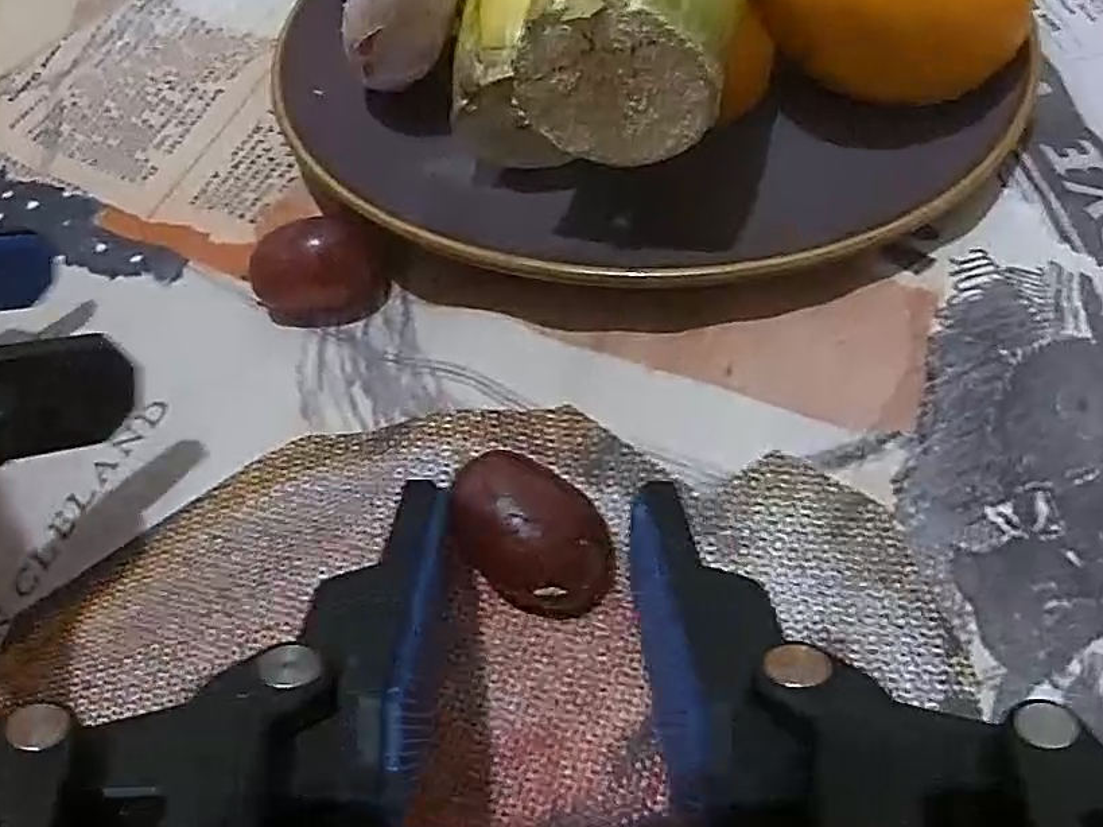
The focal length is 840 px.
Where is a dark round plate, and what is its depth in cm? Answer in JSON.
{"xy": [812, 178], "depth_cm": 16.4}
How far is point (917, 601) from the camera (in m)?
0.110
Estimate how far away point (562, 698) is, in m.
0.111
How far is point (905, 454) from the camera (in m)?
0.125
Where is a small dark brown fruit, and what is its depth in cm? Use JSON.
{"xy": [528, 531], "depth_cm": 11.7}
